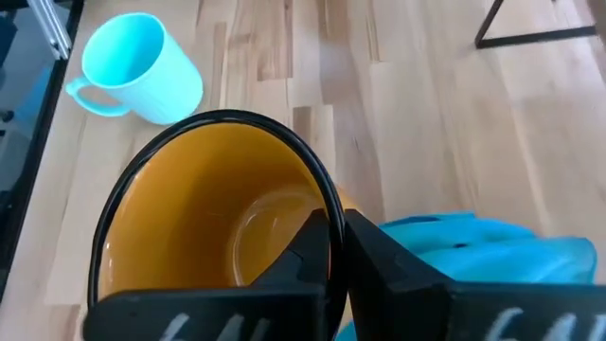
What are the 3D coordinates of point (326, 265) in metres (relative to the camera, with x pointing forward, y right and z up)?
(0.067, 0.004, -0.020)

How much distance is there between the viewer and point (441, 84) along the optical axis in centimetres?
32.7

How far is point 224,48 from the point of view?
389 millimetres

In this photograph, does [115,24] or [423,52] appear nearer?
[115,24]

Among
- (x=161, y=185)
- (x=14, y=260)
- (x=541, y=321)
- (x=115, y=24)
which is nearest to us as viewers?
(x=541, y=321)

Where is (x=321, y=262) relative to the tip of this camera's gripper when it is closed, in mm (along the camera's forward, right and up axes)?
(-41, -8, -2)

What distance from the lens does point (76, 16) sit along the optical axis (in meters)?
0.45

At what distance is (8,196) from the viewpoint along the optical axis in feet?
1.20

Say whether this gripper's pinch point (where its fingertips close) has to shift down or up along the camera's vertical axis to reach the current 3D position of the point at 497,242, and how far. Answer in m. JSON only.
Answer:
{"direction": "down", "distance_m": 0.038}

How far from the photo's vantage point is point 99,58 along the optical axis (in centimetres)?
30.4

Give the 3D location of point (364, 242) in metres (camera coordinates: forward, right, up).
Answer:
(0.079, 0.014, -0.018)

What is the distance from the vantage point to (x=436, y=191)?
0.29 meters

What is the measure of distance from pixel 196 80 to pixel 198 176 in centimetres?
24.7

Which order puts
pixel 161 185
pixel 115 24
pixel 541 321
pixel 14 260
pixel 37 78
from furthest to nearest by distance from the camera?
pixel 37 78 → pixel 14 260 → pixel 115 24 → pixel 161 185 → pixel 541 321

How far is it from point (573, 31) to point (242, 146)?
0.39m

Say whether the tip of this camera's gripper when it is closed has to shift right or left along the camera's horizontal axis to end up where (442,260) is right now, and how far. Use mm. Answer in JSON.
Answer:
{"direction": "right", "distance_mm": 97}

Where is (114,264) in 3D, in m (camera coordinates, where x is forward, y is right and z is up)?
(0.116, -0.075, -0.035)

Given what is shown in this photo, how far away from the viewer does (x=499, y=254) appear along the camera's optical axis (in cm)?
24.0

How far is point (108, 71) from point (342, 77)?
247 mm

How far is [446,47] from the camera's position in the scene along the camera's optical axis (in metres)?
0.34

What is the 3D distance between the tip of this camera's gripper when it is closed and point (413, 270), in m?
0.05

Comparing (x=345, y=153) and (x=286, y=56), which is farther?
(x=286, y=56)

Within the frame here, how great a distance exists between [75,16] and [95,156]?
0.798ft

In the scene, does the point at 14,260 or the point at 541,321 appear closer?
the point at 541,321

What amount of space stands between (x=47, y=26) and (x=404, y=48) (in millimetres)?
475

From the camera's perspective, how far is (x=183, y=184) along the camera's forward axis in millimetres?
136

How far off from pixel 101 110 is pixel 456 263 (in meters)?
0.39
